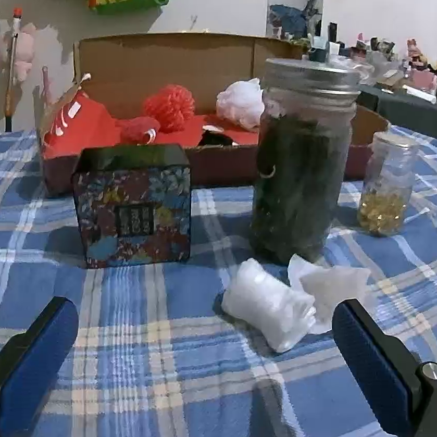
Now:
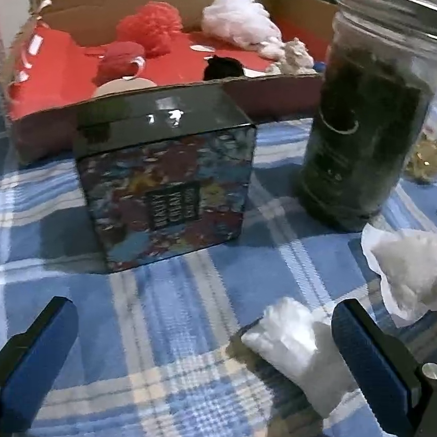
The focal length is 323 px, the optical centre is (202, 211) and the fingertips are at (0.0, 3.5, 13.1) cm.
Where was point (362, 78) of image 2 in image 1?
[281, 133]
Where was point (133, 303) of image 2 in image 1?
[96, 286]
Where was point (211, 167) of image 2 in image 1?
[160, 193]
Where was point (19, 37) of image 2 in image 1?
[60, 101]
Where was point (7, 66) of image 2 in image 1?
[46, 119]
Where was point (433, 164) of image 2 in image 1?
[386, 218]
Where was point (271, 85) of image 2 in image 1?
[244, 154]
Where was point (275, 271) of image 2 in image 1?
[209, 284]
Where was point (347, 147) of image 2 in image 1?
[276, 192]
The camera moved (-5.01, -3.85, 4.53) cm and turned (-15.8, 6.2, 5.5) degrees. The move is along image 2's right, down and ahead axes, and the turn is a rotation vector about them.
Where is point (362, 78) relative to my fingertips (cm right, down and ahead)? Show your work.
Same point in image 1: (281, 133)
Lens distortion: too large to triangulate
Depth by eye ≈ 11.5 cm
Right of the camera ≈ 6.7 cm
Down from the camera ≈ -5.5 cm
From the fingertips = (right, down, depth) - fingertips = (6.7, -5.5, 11.5) - (0.0, 3.5, 13.1) = (6.7, -9.0, -1.6) cm
Between the fingers? no
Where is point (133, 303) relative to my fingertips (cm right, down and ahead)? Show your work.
Same point in image 1: (96, 286)
Lens distortion: small
With the camera's turn undone = (96, 286) rotated by (15.8, -6.2, -5.5) degrees = (63, 208)
Disparity in y = 208 - 303 = -95 px
Pixels from centre = 208 - 211 = -3 px
Depth = (focal length × move down - pixels from centre × move ahead) / disparity = (323 × (-3.85) - (-3) × 4.53) / (-95) = (-1243.55 - (-13.59)) / (-95) = -1229.96 / (-95) = 12.9 cm
Right of the camera ≈ -2.9 cm
Down from the camera ≈ 3.9 cm
From the fingertips = (right, down, depth) - fingertips = (-2.9, 3.9, 12.9) - (0.0, 3.5, 13.1) = (-2.9, 0.4, -0.2) cm
Between the fingers? maybe
